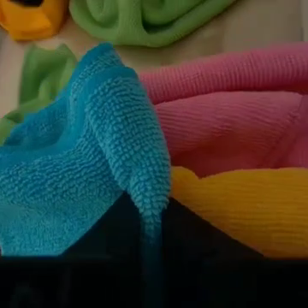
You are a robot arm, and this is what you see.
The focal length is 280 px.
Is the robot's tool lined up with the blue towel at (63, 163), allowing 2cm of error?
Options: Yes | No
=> No
